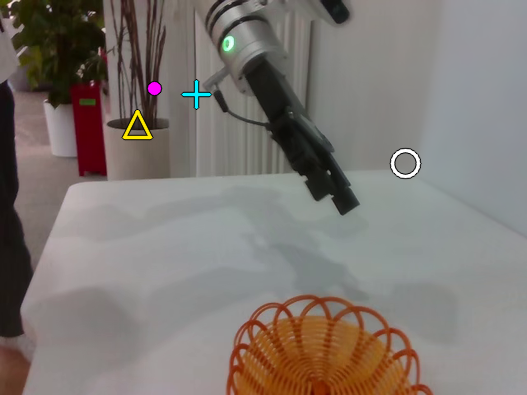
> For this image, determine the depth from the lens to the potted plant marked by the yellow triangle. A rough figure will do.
The depth is 239cm.
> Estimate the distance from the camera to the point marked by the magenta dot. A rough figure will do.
Close to 229cm.
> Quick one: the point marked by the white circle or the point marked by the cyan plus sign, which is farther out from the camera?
That would be the point marked by the cyan plus sign.
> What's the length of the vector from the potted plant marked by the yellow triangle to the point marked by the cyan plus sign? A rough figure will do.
It's about 85cm.
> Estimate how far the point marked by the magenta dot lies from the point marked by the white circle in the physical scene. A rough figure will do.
Looks like 157cm.
